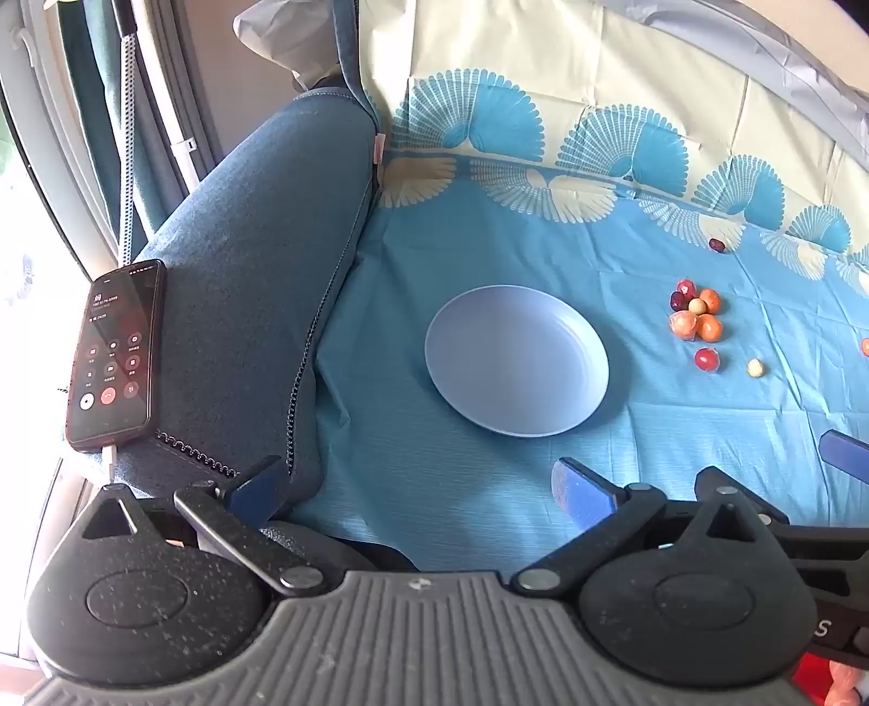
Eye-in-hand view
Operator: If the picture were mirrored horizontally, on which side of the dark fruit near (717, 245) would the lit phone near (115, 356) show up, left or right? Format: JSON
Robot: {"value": "right"}
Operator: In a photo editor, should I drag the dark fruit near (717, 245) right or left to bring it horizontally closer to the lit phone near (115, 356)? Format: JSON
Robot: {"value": "left"}
